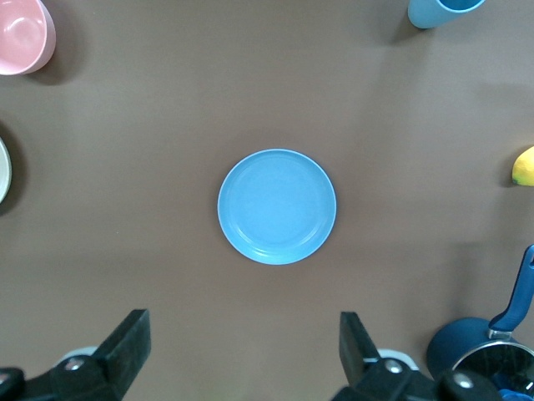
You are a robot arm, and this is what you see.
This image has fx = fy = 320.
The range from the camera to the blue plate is 556mm.
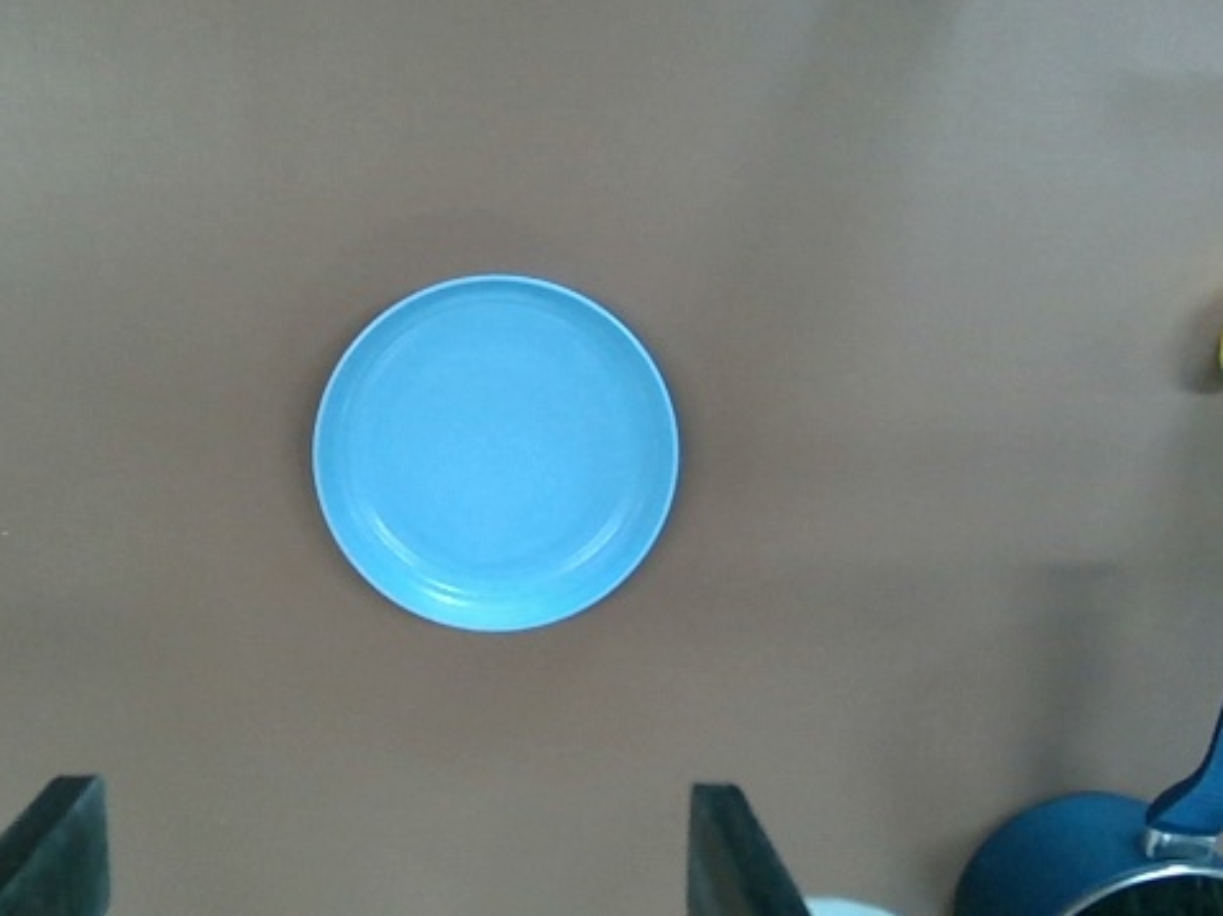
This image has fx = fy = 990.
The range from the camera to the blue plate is 554mm.
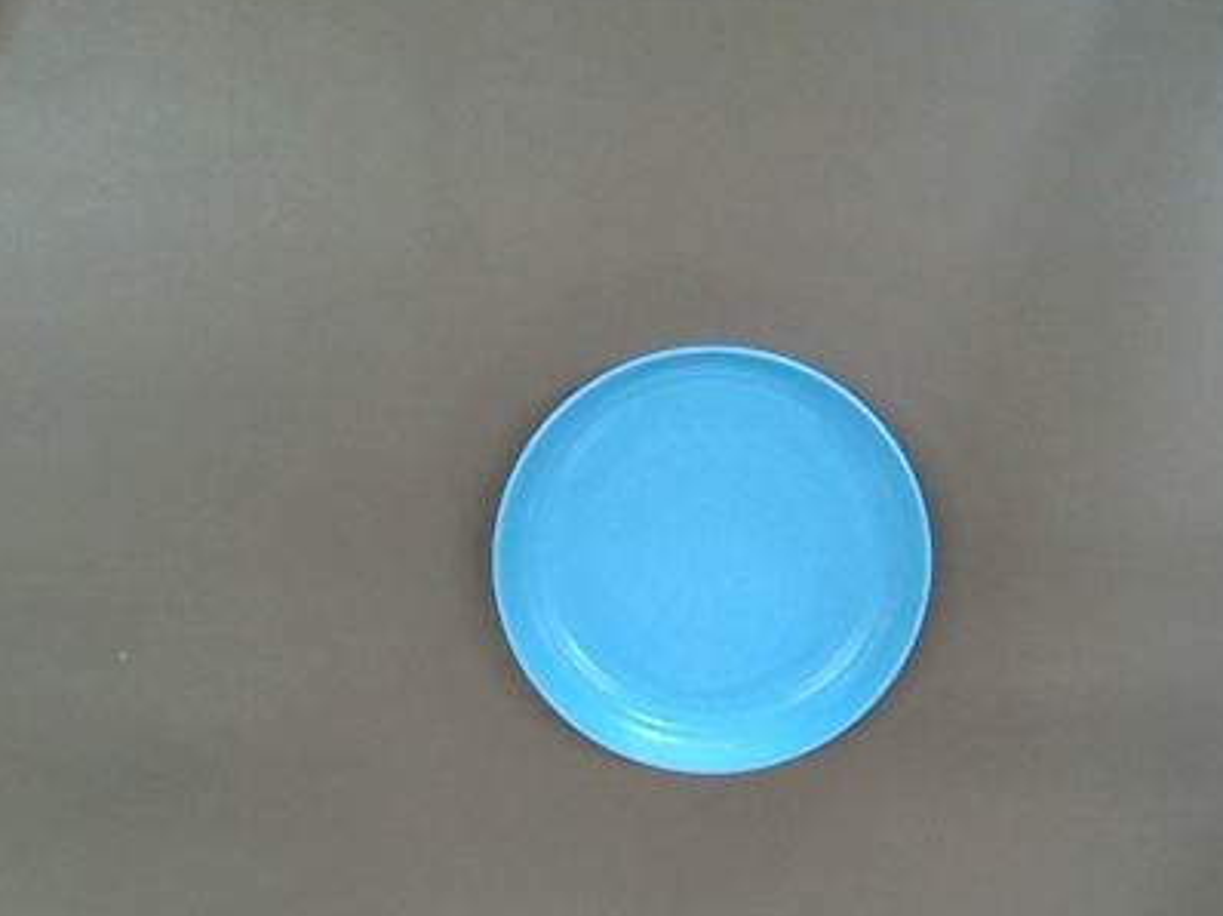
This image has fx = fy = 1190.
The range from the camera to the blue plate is 553mm.
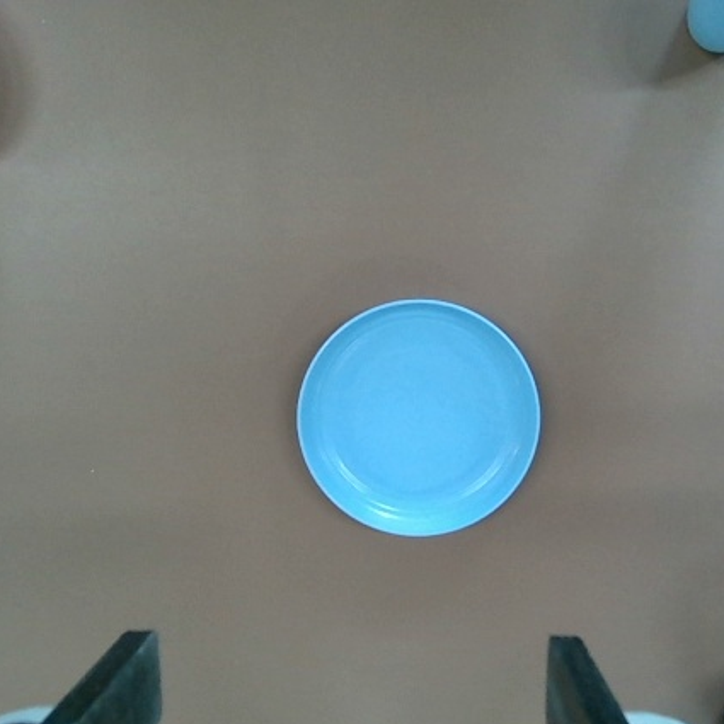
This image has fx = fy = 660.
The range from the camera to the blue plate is 555mm.
